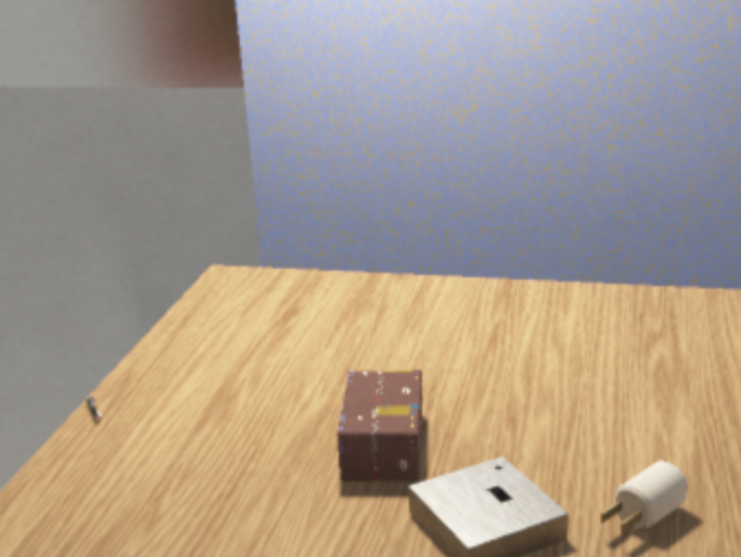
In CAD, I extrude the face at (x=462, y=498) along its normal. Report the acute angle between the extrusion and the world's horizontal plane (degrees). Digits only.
90
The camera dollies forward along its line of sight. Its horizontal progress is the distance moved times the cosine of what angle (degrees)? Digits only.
23
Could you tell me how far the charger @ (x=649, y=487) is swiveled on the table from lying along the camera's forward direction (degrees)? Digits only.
49
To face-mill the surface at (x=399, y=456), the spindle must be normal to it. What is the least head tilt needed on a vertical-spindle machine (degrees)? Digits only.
90
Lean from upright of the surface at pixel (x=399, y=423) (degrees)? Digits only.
88
